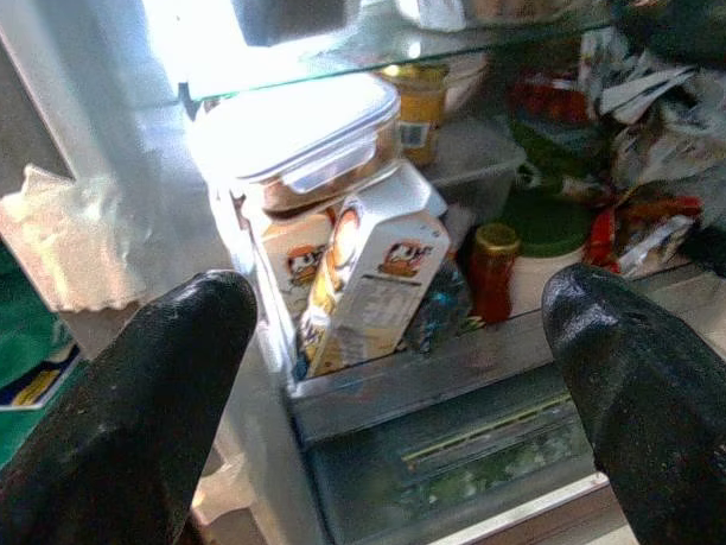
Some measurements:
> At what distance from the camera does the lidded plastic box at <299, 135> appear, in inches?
Approx. 12.7 inches.
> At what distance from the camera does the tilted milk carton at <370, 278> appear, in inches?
Approx. 14.5 inches.
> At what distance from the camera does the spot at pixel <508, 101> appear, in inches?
Approx. 18.9 inches.
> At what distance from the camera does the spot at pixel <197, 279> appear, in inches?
Approx. 3.7 inches.
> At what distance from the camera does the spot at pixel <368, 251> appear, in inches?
Approx. 13.9 inches.
